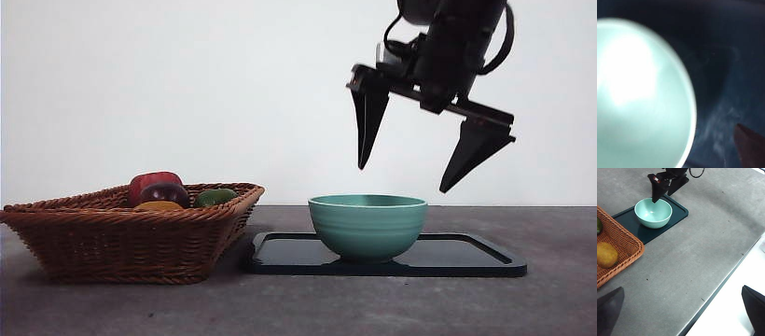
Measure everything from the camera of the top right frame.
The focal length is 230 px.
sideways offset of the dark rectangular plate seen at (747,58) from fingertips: 75 mm right.
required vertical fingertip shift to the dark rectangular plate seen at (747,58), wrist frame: 21 mm up.
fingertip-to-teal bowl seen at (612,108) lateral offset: 37 mm left.
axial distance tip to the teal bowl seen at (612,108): 83 mm.
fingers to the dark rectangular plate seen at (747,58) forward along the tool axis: 68 mm.
